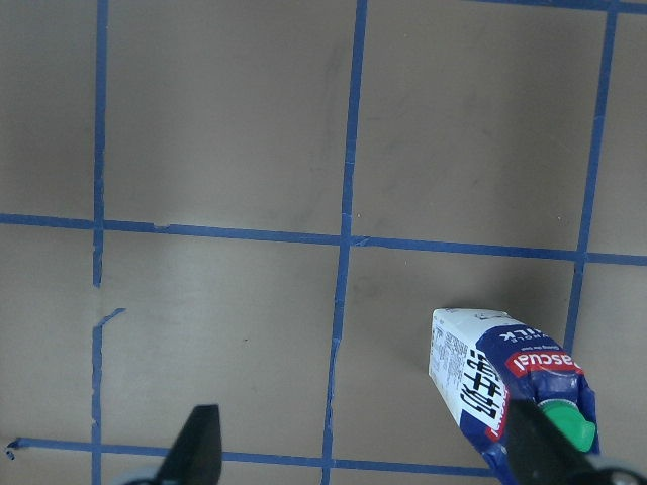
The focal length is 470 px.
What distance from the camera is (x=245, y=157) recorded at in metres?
0.457

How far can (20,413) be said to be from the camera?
0.492m

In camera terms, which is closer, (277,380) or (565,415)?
(565,415)

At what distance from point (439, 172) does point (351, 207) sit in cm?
9.2

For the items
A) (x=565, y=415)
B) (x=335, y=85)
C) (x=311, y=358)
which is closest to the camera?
(x=565, y=415)

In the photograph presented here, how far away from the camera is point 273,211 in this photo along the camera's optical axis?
46.4 cm

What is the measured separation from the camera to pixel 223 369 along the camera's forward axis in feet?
1.591

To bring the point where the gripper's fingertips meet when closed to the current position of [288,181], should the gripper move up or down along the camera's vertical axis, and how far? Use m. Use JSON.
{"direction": "up", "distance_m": 0.118}

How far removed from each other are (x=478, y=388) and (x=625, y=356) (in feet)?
0.741

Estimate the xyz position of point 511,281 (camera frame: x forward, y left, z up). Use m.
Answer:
(0.472, -0.186, -0.039)

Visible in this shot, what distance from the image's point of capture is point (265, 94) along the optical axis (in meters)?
0.449

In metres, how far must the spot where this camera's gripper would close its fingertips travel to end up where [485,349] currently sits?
0.226

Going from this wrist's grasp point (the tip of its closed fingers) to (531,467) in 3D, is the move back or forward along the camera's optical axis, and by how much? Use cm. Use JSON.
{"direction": "back", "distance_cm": 3.2}

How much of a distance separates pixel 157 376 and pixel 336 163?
285mm

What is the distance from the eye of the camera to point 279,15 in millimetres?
439

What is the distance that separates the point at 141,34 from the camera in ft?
1.451

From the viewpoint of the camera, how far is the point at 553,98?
1.472 feet

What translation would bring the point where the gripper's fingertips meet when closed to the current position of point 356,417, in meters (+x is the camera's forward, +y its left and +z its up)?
(0.331, -0.020, -0.126)

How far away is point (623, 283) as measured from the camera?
0.472 meters

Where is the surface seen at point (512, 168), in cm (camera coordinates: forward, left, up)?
(45.8, -18.1, 7.2)

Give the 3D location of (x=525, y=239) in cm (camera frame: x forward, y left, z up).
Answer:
(46.7, -19.8, 0.3)

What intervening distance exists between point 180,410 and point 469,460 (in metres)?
0.309

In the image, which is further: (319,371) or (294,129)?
(319,371)

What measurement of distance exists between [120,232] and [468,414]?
1.183 ft

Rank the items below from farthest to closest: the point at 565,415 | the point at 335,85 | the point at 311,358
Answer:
the point at 311,358, the point at 335,85, the point at 565,415

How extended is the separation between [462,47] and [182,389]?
17.25 inches
